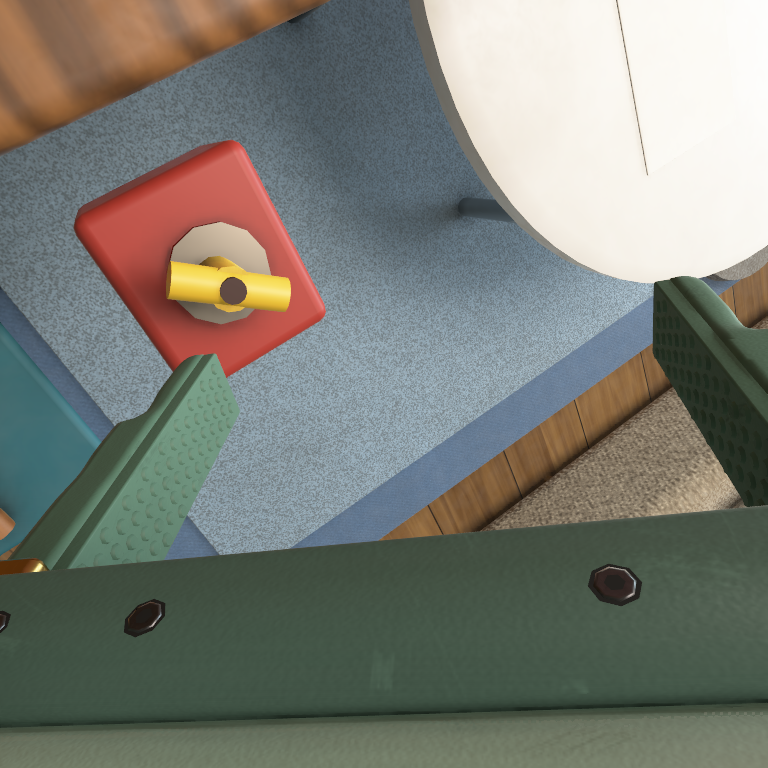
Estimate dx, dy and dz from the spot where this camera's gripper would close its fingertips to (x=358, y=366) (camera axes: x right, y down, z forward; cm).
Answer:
(-7.2, -3.4, 125.5)

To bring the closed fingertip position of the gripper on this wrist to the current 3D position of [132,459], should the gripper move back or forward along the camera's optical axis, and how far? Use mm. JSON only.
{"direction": "back", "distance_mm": 32}

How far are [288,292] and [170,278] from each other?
2.71 inches

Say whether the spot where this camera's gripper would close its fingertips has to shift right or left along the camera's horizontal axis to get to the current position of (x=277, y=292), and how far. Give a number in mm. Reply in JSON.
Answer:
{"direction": "left", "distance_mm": 76}

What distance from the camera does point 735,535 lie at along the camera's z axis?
5.8 cm

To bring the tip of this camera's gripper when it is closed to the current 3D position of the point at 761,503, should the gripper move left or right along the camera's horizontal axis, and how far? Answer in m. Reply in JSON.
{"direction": "right", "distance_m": 0.049}

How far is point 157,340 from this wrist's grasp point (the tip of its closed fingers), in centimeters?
29.3

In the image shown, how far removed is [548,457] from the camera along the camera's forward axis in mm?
1824

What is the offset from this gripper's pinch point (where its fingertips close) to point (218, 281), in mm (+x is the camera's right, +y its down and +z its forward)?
(-107, -52, 188)

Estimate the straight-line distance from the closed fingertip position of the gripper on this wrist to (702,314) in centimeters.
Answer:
6.4

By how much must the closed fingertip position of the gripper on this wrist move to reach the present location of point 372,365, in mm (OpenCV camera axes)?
(-39, -37, 1271)

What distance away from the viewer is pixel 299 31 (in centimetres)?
112.1

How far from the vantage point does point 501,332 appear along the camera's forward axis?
5.116ft

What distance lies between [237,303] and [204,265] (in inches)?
1.78

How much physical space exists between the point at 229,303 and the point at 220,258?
0.047 meters

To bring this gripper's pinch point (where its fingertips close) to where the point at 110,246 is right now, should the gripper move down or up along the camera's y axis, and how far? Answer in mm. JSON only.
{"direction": "up", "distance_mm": 77}

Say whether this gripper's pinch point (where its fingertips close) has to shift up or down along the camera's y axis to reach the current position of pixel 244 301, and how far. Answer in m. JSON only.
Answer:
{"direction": "up", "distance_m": 0.041}

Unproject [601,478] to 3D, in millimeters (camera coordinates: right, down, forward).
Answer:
(636, 276, 1706)

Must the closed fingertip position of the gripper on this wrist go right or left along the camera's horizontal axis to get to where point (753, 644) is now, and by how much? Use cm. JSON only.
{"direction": "right", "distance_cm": 2.0}

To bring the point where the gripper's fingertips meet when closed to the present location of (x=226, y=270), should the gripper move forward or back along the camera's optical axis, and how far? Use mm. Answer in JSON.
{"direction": "forward", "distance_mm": 193}
